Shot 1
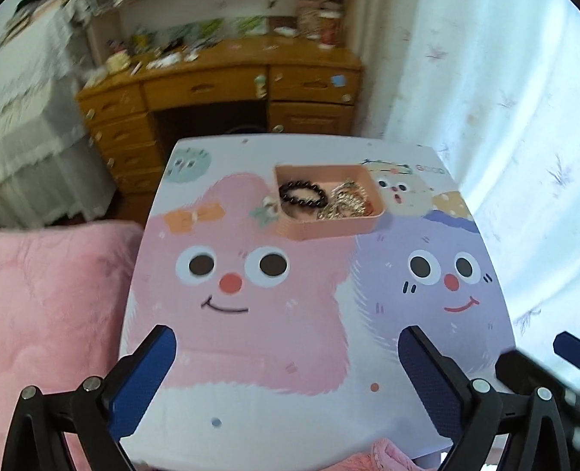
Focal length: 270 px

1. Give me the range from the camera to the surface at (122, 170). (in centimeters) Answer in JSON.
{"answer_cm": 111.6}
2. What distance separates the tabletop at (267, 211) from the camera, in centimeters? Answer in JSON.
{"answer_cm": 46.7}
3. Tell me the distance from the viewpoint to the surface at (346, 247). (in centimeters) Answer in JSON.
{"answer_cm": 43.0}
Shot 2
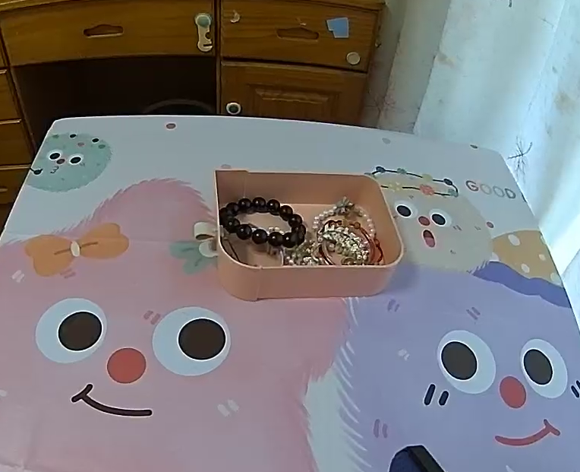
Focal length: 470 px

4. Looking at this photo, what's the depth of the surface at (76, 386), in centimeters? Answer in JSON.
{"answer_cm": 35.1}
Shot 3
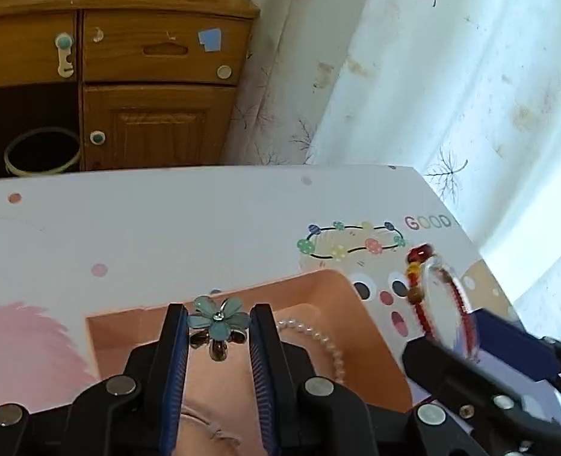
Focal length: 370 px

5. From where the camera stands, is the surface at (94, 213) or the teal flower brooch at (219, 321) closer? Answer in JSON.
{"answer": "teal flower brooch at (219, 321)"}
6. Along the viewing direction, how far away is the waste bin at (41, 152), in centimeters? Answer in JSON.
{"answer_cm": 90.6}
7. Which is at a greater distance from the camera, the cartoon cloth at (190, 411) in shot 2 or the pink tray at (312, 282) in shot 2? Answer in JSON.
{"answer": "pink tray"}
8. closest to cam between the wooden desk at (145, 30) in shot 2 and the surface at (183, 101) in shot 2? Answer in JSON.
{"answer": "wooden desk at (145, 30) in shot 2"}
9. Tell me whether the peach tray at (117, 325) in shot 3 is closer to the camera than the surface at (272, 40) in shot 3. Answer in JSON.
{"answer": true}
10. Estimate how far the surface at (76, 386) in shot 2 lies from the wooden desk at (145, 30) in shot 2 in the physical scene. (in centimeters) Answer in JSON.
{"answer_cm": 82.6}
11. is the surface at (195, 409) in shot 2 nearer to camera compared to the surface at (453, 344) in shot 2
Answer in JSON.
{"answer": true}
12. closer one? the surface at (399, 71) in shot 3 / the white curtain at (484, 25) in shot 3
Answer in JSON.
{"answer": "white curtain at (484, 25) in shot 3"}
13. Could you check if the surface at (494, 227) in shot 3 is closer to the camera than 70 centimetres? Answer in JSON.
{"answer": true}
